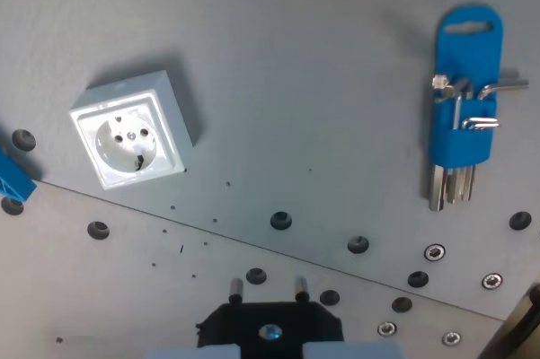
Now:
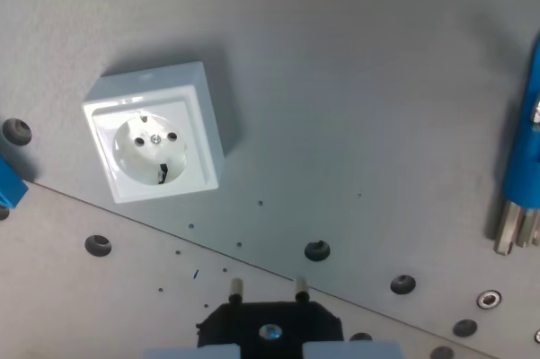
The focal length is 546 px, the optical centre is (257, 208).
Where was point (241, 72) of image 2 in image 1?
[197, 75]
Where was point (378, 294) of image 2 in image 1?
[338, 255]
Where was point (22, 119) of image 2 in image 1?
[27, 130]
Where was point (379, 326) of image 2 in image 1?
[343, 283]
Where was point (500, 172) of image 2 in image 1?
[425, 141]
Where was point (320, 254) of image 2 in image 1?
[284, 224]
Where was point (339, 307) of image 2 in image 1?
[305, 269]
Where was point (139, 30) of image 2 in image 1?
[112, 49]
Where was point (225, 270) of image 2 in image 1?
[205, 244]
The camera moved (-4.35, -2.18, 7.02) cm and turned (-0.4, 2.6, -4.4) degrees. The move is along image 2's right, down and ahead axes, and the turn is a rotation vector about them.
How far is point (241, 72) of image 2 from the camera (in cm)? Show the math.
Match in image 1: (197, 75)
Lens distortion: small
Corrected for the turn = (197, 75) rotated by (0.4, -2.6, 4.4) degrees = (182, 65)
Disparity in x = 182 - 241 = -59 px
Pixels from centre = 182 - 257 = -75 px
Depth = (focal length * move right - pixels from centre * move ahead) / disparity = (546 * (-4.35) - (-75) * 7.02) / (-59) = (-2375.1 - (-526.5)) / (-59) = -1848.6 / (-59) = 31.3 cm
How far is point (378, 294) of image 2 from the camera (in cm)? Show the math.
Match in image 1: (338, 255)
Lens distortion: small
Corrected for the turn = (338, 255) rotated by (0.4, -2.6, 4.4) degrees = (309, 256)
Disparity in x = 309 - 378 = -69 px
Pixels from centre = 309 - 257 = 52 px
Depth = (focal length * move right - pixels from centre * move ahead) / disparity = (546 * (-4.35) - 52 * 7.02) / (-69) = (-2375.1 - 365.04) / (-69) = -2740.14 / (-69) = 39.7 cm
